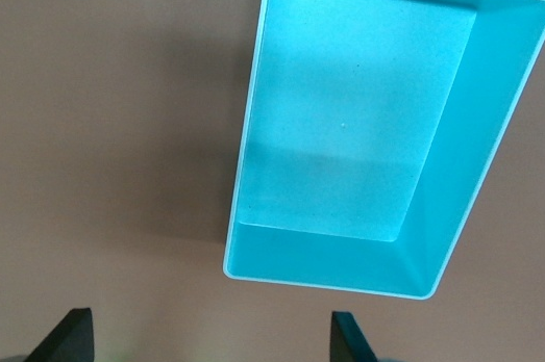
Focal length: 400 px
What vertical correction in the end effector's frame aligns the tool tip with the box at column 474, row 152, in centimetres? 5.5 cm up.
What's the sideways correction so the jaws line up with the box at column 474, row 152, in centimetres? 24.8 cm to the right.
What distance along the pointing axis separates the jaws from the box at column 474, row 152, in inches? 9.7 in.
